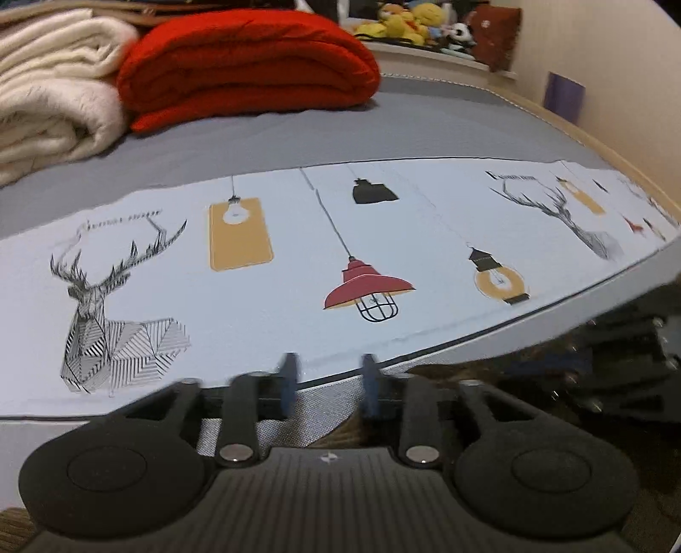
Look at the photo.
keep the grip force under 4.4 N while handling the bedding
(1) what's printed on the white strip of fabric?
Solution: antlered deer and hanging lamps
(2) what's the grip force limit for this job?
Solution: the grip force should stay under 4.4 N.
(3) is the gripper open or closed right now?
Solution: open
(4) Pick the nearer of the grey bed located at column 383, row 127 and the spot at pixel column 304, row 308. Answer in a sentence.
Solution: In the depth comparison of the grey bed located at column 383, row 127 and the spot at pixel column 304, row 308, the closer one is the spot at pixel column 304, row 308.
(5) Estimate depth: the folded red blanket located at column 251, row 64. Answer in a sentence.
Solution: The folded red blanket located at column 251, row 64 lies at roughly 20.3 in from the camera.
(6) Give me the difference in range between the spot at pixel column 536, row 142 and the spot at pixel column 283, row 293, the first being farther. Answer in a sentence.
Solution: The spot at pixel column 536, row 142 is farther from the camera than the spot at pixel column 283, row 293 by 16.0 in.
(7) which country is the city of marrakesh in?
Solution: morocco
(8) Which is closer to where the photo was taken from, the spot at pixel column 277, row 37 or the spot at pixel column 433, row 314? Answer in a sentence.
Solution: Looking at the spot at pixel column 277, row 37 and the spot at pixel column 433, row 314, the camera sits closer to the spot at pixel column 433, row 314.
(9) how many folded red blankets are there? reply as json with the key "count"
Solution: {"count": 1}
